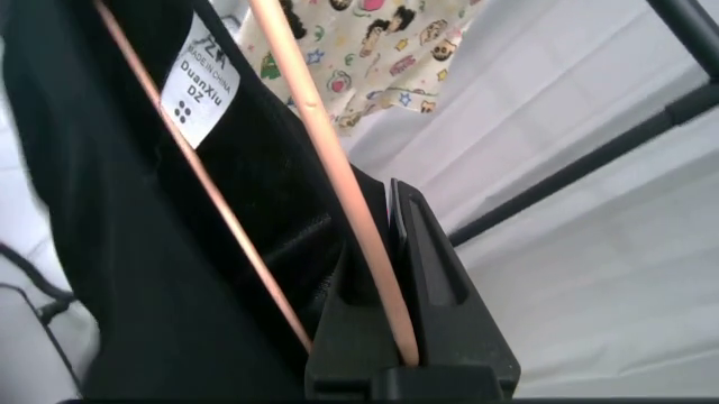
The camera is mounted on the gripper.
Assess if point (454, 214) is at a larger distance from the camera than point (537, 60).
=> Yes.
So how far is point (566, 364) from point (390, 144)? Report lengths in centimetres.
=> 92.6 cm
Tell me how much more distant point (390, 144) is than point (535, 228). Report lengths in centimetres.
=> Estimated 33.8 cm.
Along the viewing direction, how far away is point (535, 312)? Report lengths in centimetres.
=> 114.2 cm.
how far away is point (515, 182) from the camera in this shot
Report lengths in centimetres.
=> About 107.3 cm.
